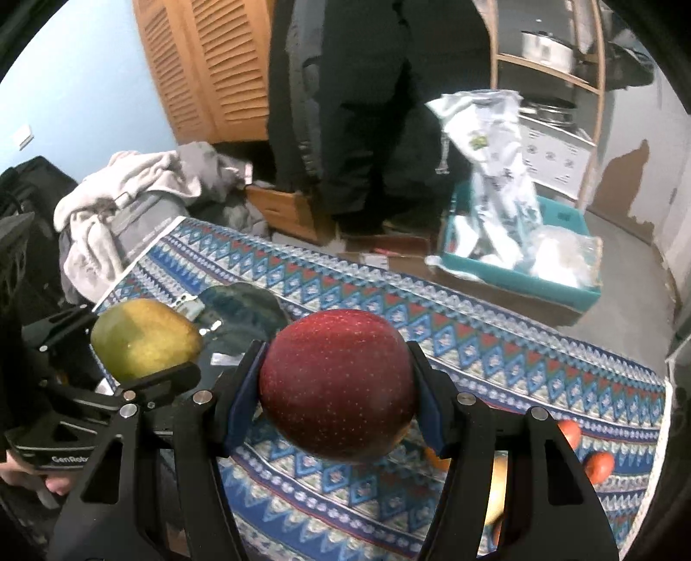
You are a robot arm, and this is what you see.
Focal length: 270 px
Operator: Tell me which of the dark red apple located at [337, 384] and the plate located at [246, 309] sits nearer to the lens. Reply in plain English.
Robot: Should be the dark red apple.
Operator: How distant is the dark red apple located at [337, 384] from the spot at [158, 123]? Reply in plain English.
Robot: Roughly 1356 millimeters.
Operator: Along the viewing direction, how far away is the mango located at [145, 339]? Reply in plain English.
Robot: Around 118 millimeters.
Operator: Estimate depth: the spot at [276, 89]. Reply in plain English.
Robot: Maybe 501 millimeters.
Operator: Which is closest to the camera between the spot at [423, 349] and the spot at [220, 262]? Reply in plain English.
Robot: The spot at [423, 349], it seems.
